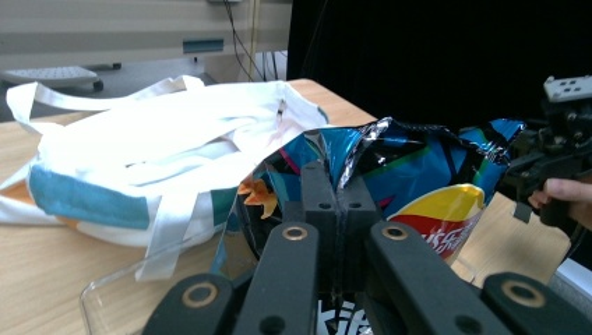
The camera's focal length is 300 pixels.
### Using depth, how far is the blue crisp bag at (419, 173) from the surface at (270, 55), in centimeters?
The distance is about 185.2 cm.

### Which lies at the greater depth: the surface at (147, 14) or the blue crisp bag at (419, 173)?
It's the surface at (147, 14).

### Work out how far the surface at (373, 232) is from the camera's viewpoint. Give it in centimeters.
Approximately 7.3 cm.

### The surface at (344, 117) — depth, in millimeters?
I'd estimate 612 mm.

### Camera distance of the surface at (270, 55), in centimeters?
182.6 cm from the camera.

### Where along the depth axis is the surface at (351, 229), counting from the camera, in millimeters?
82 mm.

